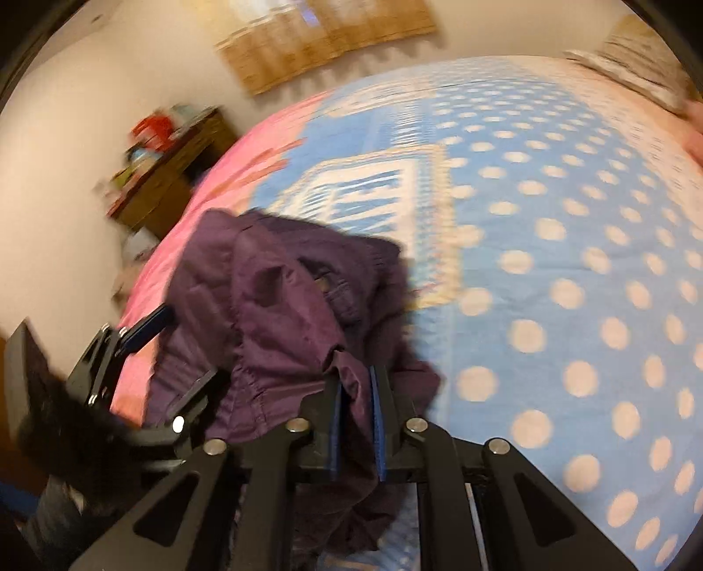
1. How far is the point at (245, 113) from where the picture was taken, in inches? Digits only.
66.9
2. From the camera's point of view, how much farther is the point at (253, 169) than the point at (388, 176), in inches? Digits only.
10.0
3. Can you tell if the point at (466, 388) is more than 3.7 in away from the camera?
Yes
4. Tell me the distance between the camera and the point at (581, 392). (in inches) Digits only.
6.1
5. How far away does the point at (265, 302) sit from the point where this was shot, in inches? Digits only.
6.8
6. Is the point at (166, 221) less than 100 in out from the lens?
Yes
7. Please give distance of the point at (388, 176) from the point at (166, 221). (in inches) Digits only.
65.4
